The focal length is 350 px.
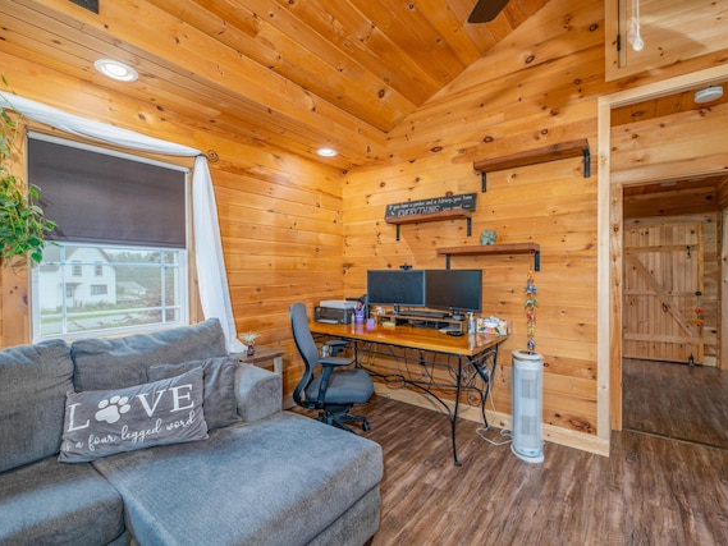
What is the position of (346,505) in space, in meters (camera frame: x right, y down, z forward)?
(-0.07, 0.97, 1.45)

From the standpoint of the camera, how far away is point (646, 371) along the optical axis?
4.50 m

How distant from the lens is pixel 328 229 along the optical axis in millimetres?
3882

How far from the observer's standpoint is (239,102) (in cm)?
241

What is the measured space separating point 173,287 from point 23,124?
130cm

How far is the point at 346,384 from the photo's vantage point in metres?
2.51

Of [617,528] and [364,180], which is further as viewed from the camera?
[364,180]

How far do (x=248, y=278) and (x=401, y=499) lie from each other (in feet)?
6.79

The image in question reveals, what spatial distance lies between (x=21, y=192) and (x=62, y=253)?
423mm

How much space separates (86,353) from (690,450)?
3929 millimetres

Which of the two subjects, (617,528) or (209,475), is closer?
(209,475)

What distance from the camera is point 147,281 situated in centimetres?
260

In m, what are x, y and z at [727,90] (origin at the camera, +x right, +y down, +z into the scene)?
(2.41, -1.21, 2.31)

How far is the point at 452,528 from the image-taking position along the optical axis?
177 centimetres

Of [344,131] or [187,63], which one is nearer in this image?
[187,63]

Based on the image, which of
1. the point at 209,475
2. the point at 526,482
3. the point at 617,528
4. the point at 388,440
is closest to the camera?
the point at 209,475

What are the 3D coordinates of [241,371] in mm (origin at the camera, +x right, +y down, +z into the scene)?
(-747, 599, 2114)

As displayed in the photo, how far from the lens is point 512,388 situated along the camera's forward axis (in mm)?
2713

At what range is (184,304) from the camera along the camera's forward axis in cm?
274

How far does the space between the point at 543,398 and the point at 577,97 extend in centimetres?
230

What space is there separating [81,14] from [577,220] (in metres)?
3.18

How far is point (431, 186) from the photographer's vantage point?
336 centimetres

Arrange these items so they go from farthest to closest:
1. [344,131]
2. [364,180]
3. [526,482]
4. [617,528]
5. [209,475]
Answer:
[364,180]
[344,131]
[526,482]
[617,528]
[209,475]
